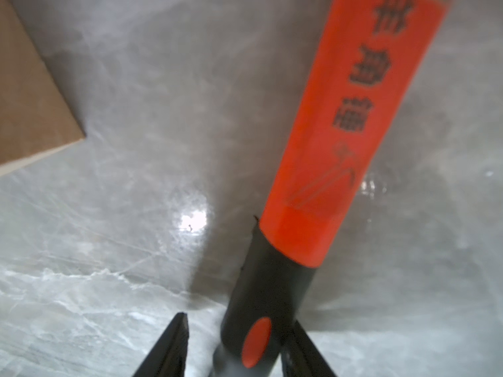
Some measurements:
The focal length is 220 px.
1. To get my fingers lined up with the black handle at (x=262, y=286), which way and how far do I move sideways, in centimeters? Tell me briefly.
Approximately 0.9 cm right.
2. For pointing straight at the black handle at (x=262, y=286), is the needed shift up or down in the camera frame? Answer in a sentence.
It's up.
